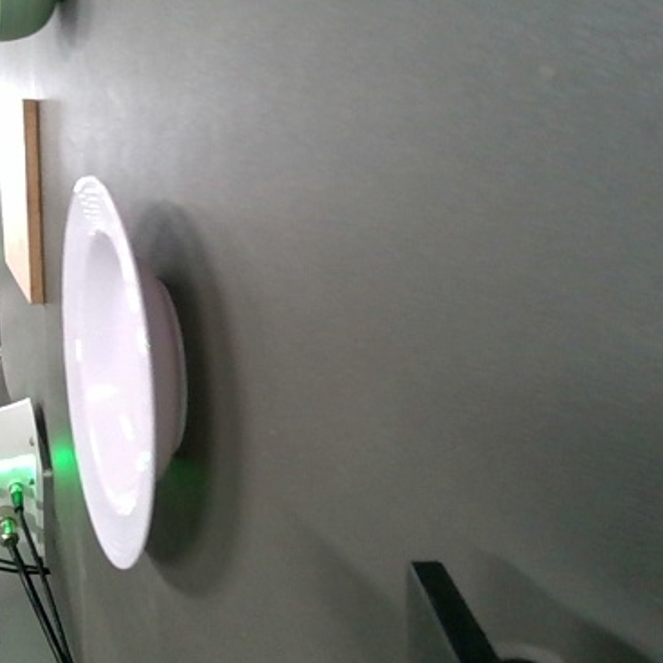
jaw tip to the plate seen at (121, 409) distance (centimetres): 27.6
